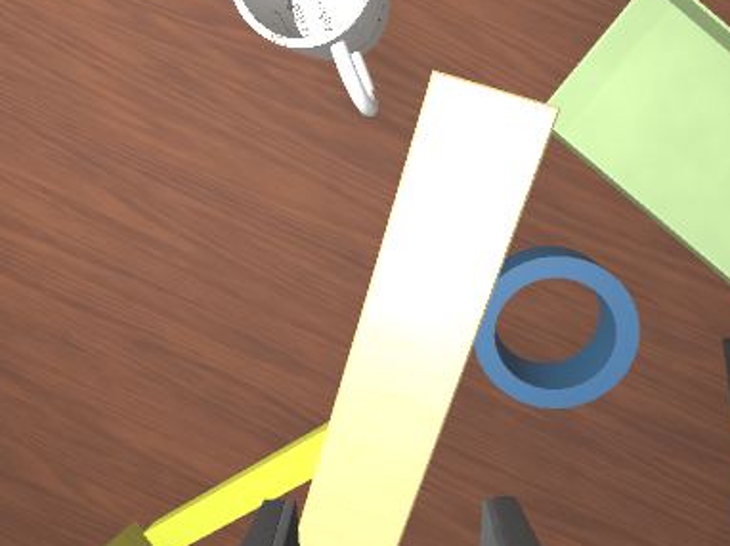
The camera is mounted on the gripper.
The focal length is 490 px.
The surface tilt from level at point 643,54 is 0°.
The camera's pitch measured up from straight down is 17°.
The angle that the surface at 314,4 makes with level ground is 0°.
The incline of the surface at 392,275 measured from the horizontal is 0°.
